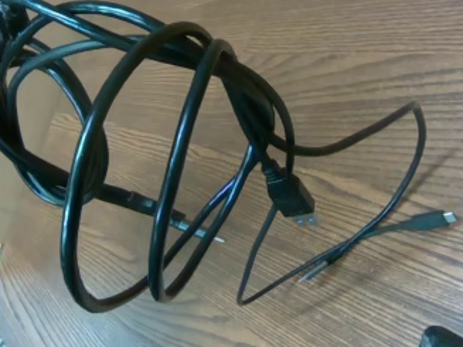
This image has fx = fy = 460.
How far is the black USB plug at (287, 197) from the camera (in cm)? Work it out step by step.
Physical span ≈ 1.5 cm
Edges: (275, 206), (303, 187)
Apparent span = √((303 - 275)² + (206 - 187)²) = 34 px
Distance from the camera = focal length · physical span / apparent span = 460 · 1.5 / 34 = 20.3 cm
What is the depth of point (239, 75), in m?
0.167
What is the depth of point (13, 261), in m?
0.894
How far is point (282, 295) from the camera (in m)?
0.420
